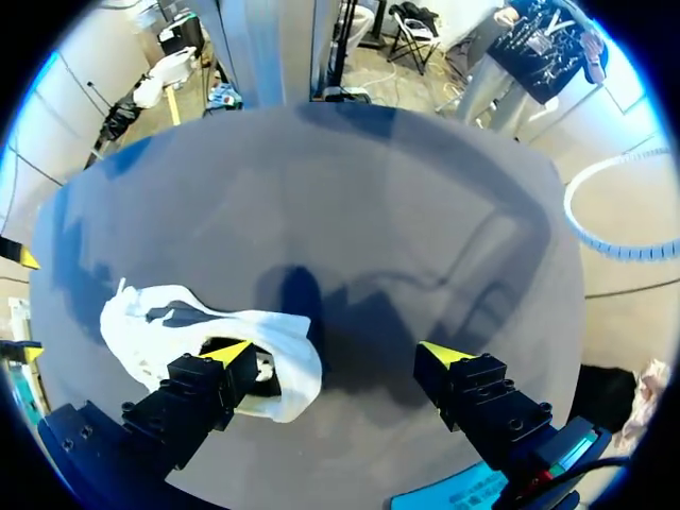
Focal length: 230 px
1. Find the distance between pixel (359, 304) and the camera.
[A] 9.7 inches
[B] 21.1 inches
[A]
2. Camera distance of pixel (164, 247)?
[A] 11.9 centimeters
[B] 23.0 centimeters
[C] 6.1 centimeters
[B]
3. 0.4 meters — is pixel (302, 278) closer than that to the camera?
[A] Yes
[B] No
[A]
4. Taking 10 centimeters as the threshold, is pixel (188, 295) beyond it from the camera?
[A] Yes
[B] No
[A]
